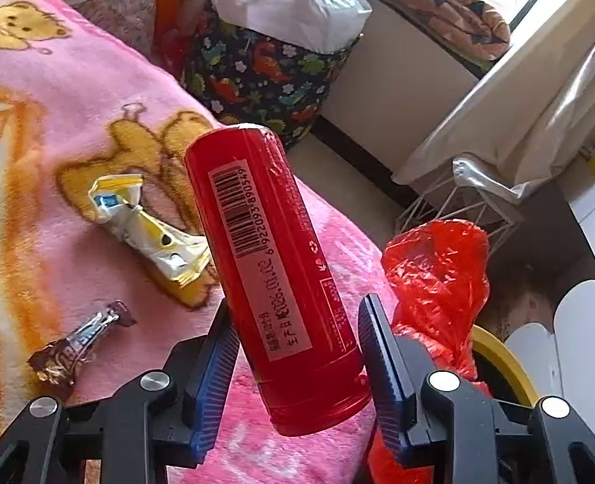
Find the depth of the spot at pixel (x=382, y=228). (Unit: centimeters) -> 145.8
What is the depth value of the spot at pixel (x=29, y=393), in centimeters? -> 16.3
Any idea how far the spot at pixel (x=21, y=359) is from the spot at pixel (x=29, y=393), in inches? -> 0.8
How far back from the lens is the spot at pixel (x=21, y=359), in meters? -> 0.170
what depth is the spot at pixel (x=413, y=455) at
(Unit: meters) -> 0.066
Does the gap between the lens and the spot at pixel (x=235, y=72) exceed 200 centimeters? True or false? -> False
